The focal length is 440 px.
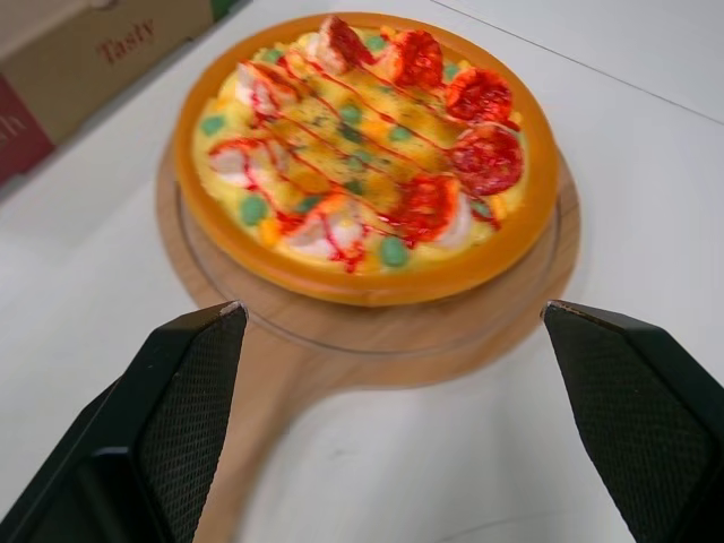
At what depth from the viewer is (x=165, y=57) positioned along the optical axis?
0.260m

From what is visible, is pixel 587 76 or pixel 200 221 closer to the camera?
pixel 200 221

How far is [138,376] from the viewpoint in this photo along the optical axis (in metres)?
0.064

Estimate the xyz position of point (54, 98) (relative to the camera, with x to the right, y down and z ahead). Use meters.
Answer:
(-0.149, -0.084, 0.211)

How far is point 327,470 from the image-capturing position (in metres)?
0.159

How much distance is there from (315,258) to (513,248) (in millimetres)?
74

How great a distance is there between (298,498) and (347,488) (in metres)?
0.018

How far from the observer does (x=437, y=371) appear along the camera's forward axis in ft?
0.564

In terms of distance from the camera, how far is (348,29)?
21.0 centimetres

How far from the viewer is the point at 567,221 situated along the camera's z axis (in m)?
0.210

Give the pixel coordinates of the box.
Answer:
(126, 43)

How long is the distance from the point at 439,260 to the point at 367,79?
3.90 inches

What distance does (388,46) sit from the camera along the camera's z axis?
215mm

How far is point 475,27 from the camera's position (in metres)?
0.304

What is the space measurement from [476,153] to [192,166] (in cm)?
11.7

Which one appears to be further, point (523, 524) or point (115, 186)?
point (115, 186)

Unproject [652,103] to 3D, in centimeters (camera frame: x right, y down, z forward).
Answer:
(18.5, -10.9, 28.2)

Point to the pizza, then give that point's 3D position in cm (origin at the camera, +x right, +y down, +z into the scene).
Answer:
[363, 146], at (0.0, -5.4, 18.9)
